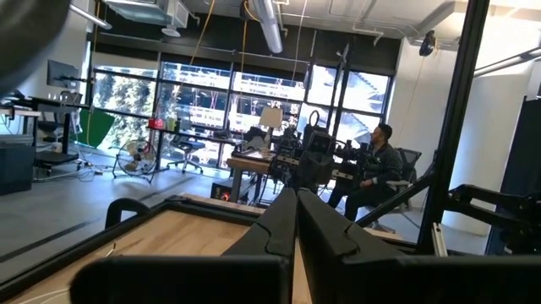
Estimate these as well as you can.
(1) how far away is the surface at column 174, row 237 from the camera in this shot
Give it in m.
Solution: Roughly 0.622 meters
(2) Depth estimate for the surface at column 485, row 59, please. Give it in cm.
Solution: Roughly 347.2 centimeters
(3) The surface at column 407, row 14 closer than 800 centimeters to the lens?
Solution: Yes
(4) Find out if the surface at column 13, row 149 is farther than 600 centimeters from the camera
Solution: No
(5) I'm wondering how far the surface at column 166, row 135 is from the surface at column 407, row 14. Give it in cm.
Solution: Roughly 390.3 centimeters
